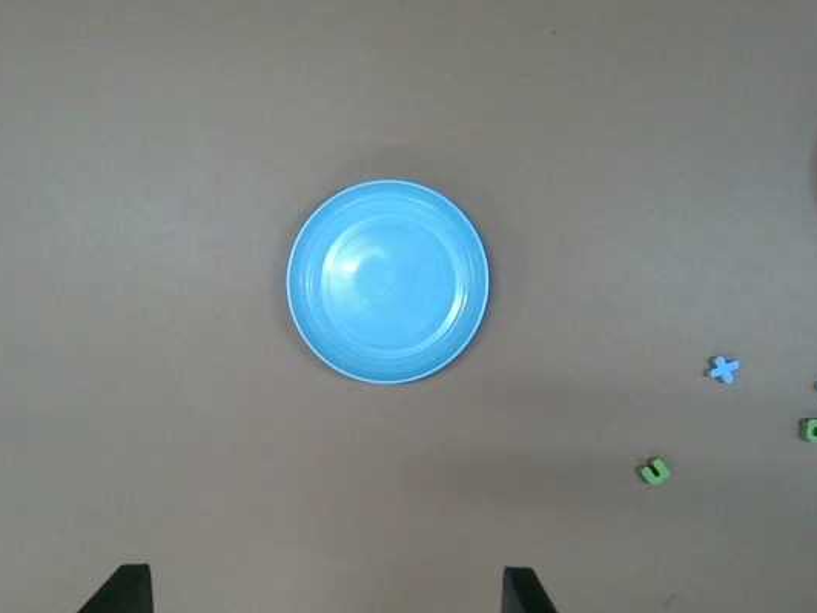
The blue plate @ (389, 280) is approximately 20.3 cm in width.
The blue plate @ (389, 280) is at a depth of 60.8 cm.
